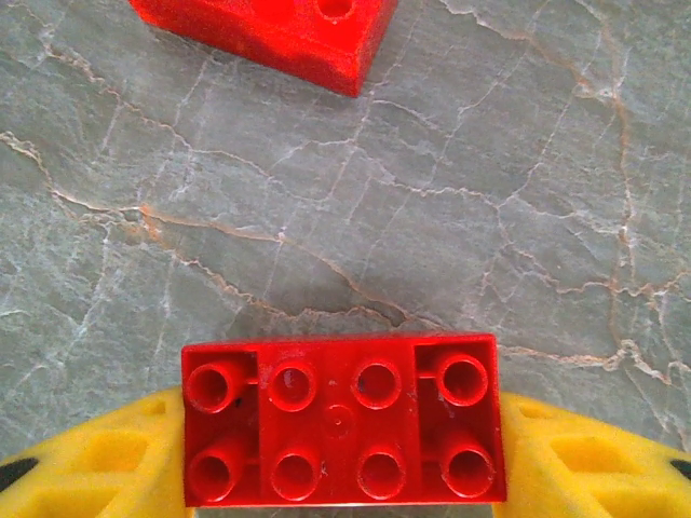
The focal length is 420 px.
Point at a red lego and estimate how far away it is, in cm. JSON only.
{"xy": [375, 420], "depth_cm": 7.9}
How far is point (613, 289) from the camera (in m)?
0.103
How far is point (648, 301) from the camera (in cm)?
10.3
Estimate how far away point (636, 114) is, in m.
0.109
